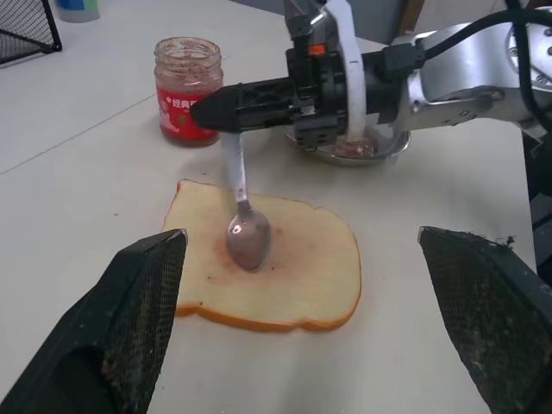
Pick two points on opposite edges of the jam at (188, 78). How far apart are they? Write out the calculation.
True span ≈ 8.8 cm
Endpoints: (187, 37), (191, 142)
Apparent span = √((191 − 187)² + (142 − 37)²) = 105 px
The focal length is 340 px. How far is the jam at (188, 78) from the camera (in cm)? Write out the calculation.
Depth = focal length × true span / apparent span = 340 × 8.8 / 105 = 28.5 cm
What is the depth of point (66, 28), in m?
0.46
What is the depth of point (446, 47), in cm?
19.3
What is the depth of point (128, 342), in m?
0.06
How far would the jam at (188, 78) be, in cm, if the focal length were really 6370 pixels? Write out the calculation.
Depth = focal length × true span / apparent span = 6370 × 8.8 / 105 = 533.9 cm
